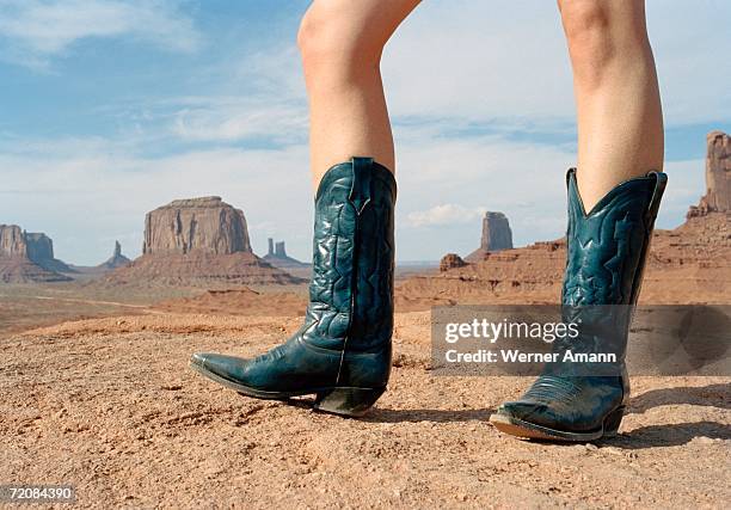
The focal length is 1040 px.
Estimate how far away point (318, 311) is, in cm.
132.8
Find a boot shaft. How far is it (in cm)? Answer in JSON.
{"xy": [354, 258], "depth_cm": 130.5}
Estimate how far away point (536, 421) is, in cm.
120.2
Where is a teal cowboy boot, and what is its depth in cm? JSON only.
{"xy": [597, 317], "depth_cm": 129.5}
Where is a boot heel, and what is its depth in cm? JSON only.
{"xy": [348, 400], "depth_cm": 131.4}
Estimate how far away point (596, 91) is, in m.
1.292
